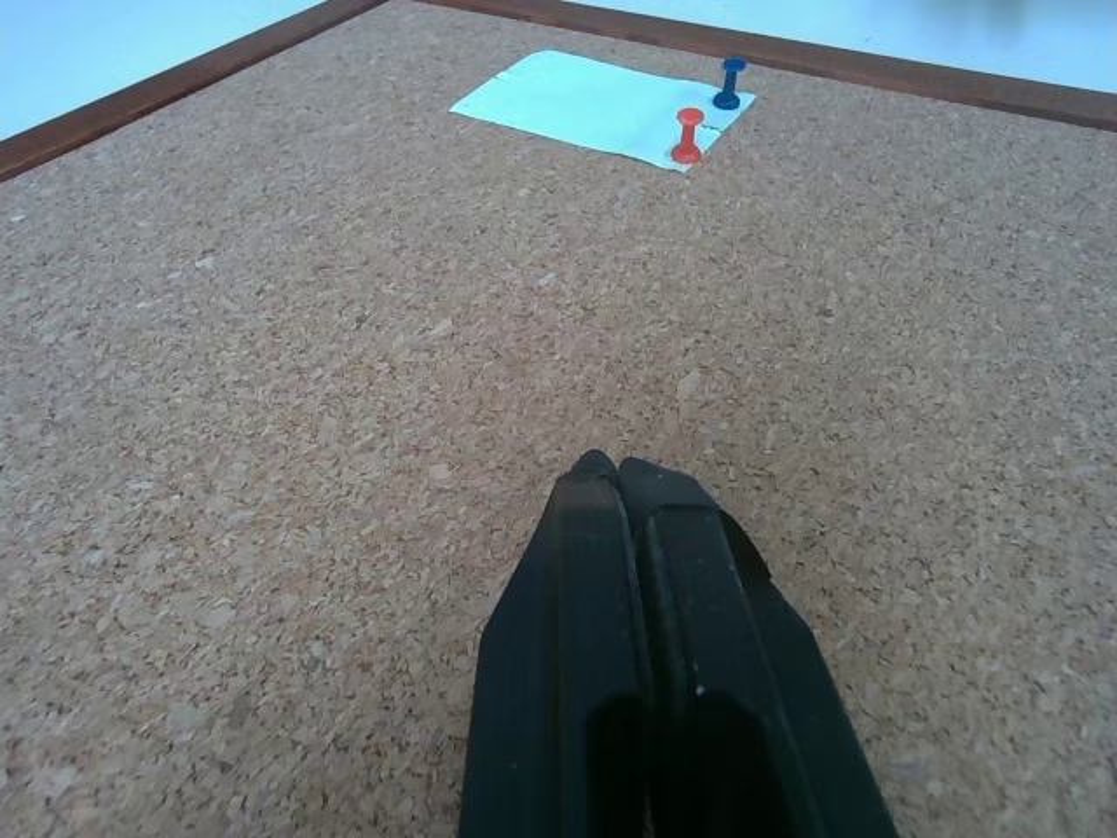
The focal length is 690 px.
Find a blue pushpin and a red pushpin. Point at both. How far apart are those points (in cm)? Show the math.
Blue pushpin: at (730, 82), depth ≈ 19.4 cm
Red pushpin: at (690, 133), depth ≈ 17.5 cm
Gap in the image plane ≈ 2.7 cm
Depth gap = 19.4 − 17.5 = 1.9 cm
Total distance = √(gap in the image plane² + depth gap²) = √(2.7² + 1.9²) = 3.3 cm
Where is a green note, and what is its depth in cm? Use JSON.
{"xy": [594, 100], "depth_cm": 20.2}
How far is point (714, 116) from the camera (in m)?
0.193
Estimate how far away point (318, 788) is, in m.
0.082
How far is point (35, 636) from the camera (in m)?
0.095
